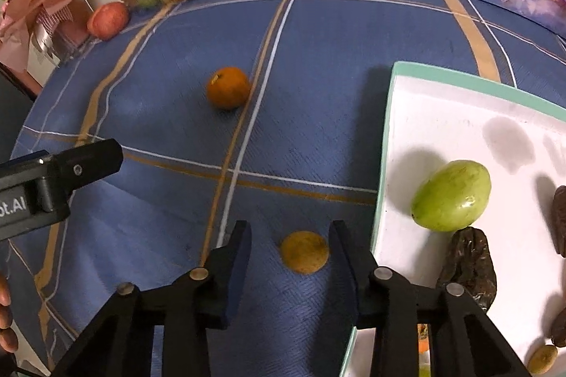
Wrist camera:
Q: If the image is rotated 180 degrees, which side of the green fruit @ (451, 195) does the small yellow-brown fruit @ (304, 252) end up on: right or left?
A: right
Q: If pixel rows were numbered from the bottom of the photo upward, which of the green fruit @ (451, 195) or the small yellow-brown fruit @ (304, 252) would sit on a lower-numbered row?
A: the small yellow-brown fruit
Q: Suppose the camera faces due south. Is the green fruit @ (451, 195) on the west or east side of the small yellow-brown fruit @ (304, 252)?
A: west
